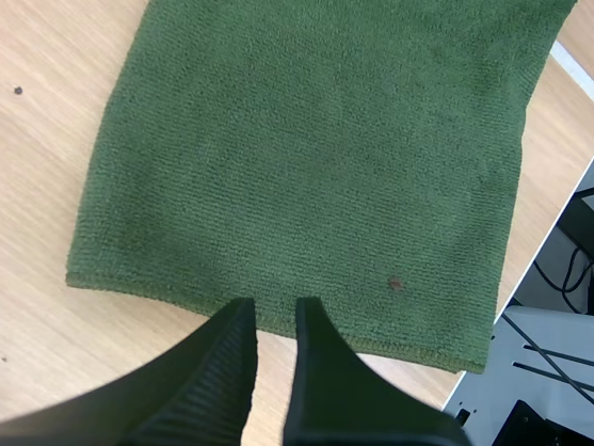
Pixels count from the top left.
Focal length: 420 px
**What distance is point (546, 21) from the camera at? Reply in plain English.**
Somewhere near 22.7cm.

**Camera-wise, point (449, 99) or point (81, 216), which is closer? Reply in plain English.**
Point (81, 216).

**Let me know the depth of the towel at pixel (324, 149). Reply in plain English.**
Its depth is about 19.5cm.

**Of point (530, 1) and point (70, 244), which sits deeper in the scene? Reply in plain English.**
Point (530, 1) is farther.

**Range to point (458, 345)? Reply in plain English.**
The camera is 19.9cm from point (458, 345).

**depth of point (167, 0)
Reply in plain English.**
It's 18.3cm away.

